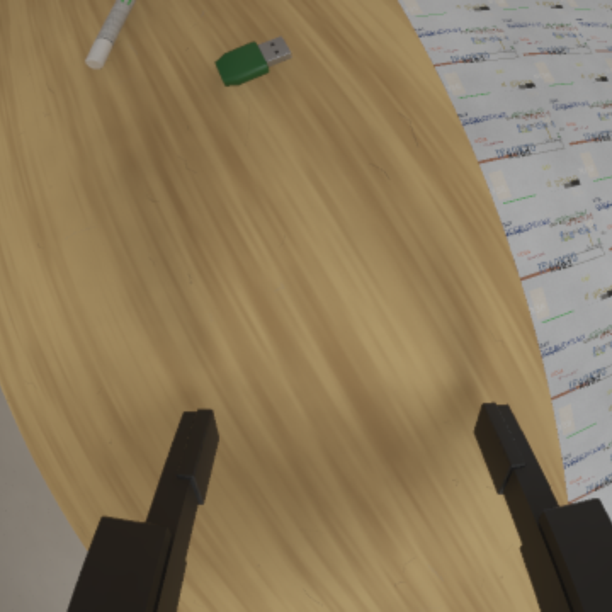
The move that takes the tool tip to the USB stick, in its own frame, is 0.04 meters to the left, 0.12 meters up and 0.09 meters forward.
The move that takes the tool tip to the surface at (252, 374), in its own frame, is 0.04 meters to the left, 0.00 meters up and 0.02 meters forward.
The move that takes the tool tip to the surface at (371, 221), in its own frame, is 0.01 meters to the right, 0.06 meters up and 0.05 meters forward.
The surface at (303, 362) sits 0.03 meters from the gripper's fingertips.
